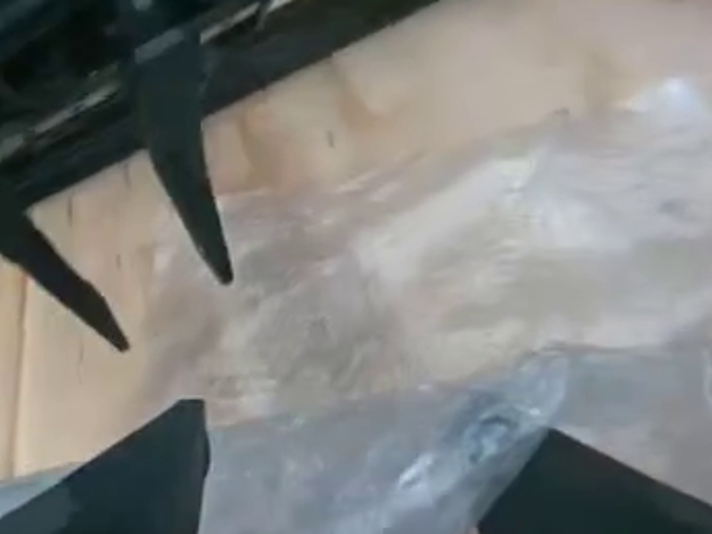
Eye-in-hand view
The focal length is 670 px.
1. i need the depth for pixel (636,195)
33.6 centimeters
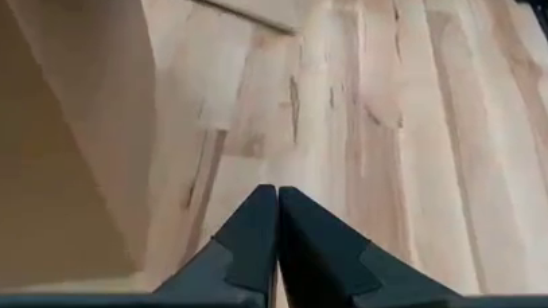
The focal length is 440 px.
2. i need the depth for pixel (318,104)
47.6 centimeters
